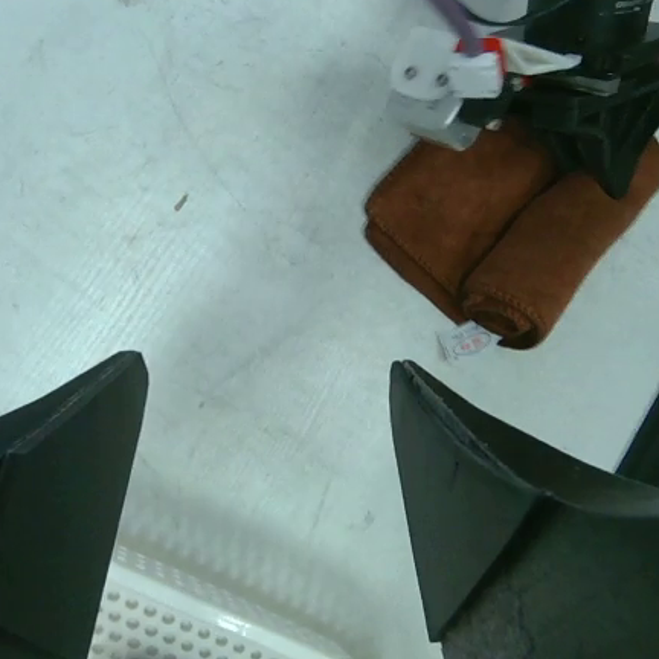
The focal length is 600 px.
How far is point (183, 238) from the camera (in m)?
0.364
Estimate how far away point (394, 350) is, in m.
0.387
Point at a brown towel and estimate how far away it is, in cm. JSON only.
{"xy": [510, 255], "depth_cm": 35.6}
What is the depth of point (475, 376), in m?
0.397
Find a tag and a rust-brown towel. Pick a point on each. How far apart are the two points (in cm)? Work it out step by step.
Tag: pixel (466, 340), depth: about 39.6 cm
Rust-brown towel: pixel (446, 203), depth: about 38.1 cm
Offset in the image plane: about 9.0 cm
Depth offset = 39.6 - 38.1 = 1.5 cm
Straight-line distance = sqrt(offset in the image plane^2 + depth offset^2) = sqrt(9.0^2 + 1.5^2) = 9.1 cm
